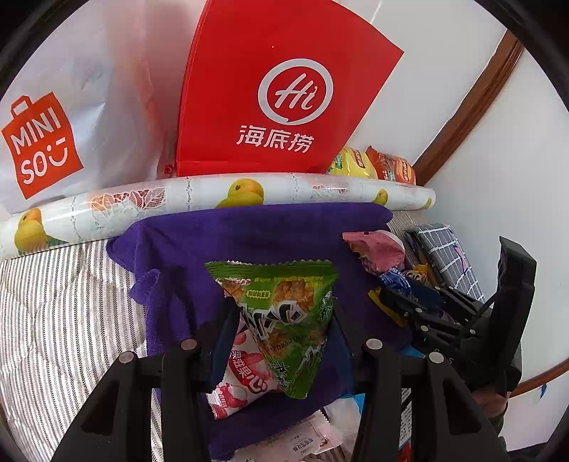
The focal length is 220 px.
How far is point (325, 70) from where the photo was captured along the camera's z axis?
0.167 m

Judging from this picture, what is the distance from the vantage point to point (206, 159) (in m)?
0.229

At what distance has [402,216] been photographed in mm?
448

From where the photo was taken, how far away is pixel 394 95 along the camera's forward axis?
33.6 centimetres

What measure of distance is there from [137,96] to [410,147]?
0.654m

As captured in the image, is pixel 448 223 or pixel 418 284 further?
pixel 448 223

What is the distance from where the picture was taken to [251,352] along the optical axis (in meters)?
0.165

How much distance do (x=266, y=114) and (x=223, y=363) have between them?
0.742 ft

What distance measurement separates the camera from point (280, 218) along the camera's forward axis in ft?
0.835

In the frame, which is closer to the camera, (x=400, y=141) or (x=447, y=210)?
(x=400, y=141)

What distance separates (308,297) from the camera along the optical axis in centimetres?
8.9

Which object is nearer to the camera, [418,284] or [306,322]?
[306,322]

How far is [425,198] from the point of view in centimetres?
44.9

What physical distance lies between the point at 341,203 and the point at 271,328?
246 mm

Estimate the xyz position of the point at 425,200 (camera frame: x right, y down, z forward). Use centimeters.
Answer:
(36.0, -11.6, 45.1)

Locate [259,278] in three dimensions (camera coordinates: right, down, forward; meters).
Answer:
(-0.010, 0.013, 0.094)

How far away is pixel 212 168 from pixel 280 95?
117 millimetres

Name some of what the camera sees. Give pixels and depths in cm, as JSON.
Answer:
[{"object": "purple towel", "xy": [256, 231], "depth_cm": 24.2}, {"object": "pink-and-white lychee packet", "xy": [238, 377], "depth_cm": 14.4}, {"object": "green snack packet", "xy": [285, 313], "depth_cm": 9.0}]
